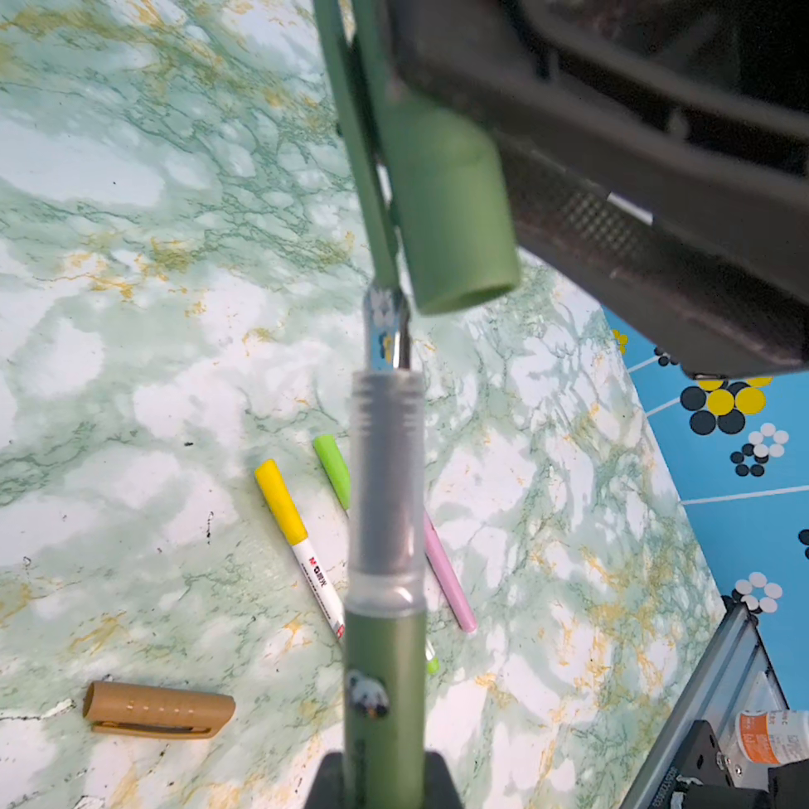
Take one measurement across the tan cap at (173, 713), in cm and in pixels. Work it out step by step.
True size ≈ 5.6 cm
Opposite edges: (83, 704), (228, 720)
Size in pixels = √((228 − 83)² + (720 − 704)²) = 146 px
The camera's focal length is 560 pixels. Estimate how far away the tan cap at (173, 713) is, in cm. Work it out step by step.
Distance = focal length × true size ÷ size in pixels = 560 × 5.6 ÷ 146 = 21.5 cm
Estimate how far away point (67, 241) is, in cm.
25.8
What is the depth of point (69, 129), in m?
0.28
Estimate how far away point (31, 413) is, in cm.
22.7
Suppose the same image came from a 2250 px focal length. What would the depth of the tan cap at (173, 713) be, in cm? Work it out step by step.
Distance = focal length × true size ÷ size in pixels = 2250 × 5.6 ÷ 146 = 86.3 cm
